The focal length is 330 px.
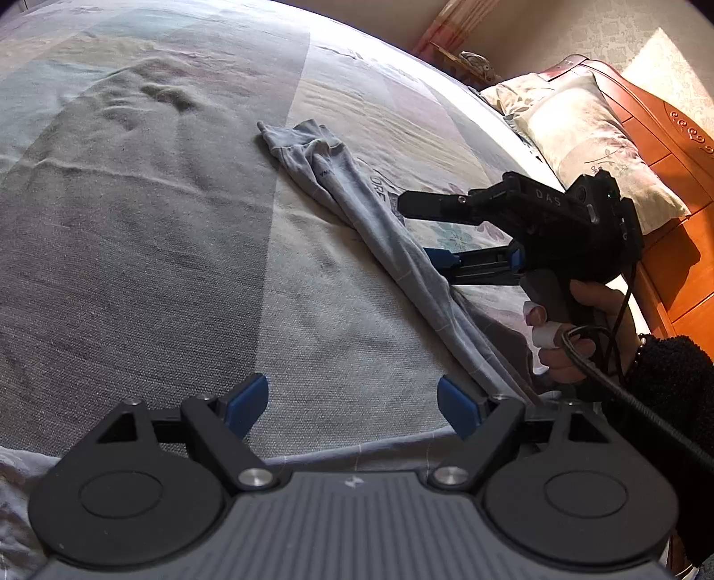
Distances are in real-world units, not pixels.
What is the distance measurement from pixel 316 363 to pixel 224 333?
0.184ft

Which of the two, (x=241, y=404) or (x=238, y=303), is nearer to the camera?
(x=241, y=404)

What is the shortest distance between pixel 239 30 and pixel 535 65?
77.66 inches

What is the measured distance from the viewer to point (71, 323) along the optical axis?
0.426 ft

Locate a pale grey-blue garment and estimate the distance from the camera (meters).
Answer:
(357, 214), 0.266 meters

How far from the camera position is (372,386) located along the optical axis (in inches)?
7.96

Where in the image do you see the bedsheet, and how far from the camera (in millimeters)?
(178, 267), 179 millimeters

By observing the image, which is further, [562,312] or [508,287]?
[508,287]

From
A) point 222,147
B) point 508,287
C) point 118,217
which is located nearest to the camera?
point 118,217

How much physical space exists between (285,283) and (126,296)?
3.97 inches

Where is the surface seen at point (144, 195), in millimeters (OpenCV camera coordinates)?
(-146, -74, 190)

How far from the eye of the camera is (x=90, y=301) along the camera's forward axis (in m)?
0.142

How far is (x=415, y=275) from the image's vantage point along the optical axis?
25.4cm

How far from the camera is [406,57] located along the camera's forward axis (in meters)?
1.027

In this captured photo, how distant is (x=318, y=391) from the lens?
18.3 centimetres

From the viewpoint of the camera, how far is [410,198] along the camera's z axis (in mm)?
193

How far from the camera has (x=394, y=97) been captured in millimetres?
543

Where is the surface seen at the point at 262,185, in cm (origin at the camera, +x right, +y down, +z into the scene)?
(-7.3, -9.2, 24.6)

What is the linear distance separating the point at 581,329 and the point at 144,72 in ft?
1.679
